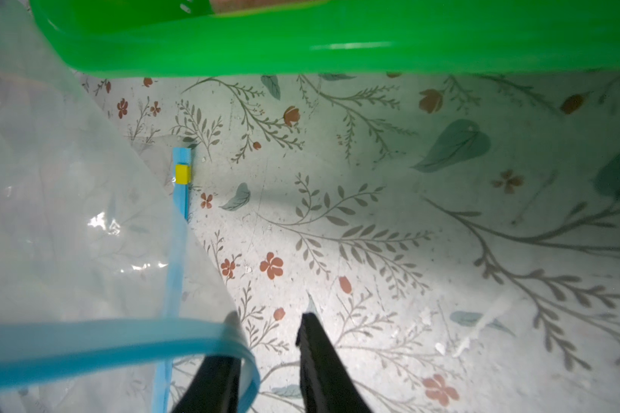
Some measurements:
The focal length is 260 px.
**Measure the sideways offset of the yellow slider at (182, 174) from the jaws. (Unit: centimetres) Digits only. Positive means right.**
-7.3

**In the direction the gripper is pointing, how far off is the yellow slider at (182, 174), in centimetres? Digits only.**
11.8

